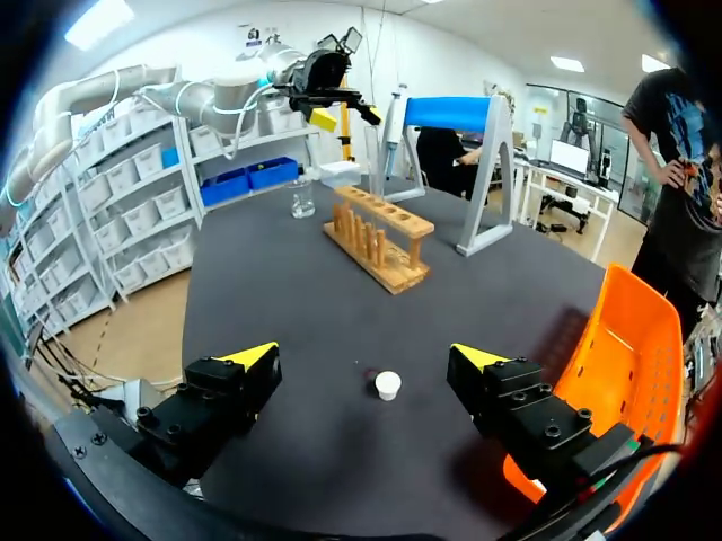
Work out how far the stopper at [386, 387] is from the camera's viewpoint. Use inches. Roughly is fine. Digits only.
7
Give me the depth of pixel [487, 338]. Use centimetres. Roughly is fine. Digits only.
24
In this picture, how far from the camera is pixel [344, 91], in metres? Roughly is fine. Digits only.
0.34
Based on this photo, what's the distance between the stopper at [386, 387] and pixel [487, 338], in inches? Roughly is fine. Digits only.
5
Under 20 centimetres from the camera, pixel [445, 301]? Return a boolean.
False
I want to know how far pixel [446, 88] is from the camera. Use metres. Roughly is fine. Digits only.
2.70
